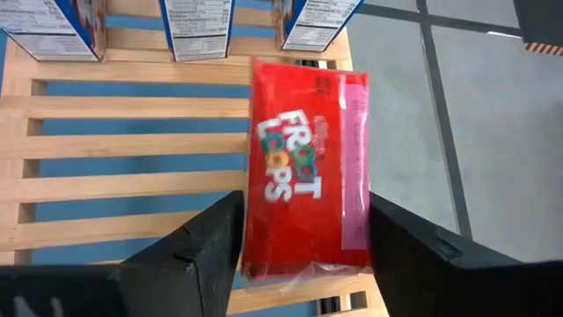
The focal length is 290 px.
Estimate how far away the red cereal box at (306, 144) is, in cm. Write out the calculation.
Actual size ≈ 6.6 cm
Edges: (306, 68), (306, 274)
Size in the image = 274 - 68 = 206 px
Depth = focal length · actual size / size in the image = 290 · 6.6 / 206 = 9.3 cm
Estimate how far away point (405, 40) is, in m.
1.60
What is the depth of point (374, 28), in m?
1.56
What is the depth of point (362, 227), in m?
0.09
